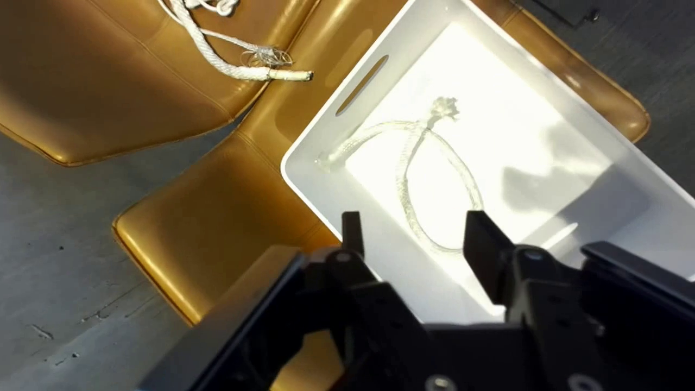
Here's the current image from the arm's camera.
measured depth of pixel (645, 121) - 51 cm
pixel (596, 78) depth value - 52 cm
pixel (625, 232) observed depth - 50 cm
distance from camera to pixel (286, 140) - 65 cm
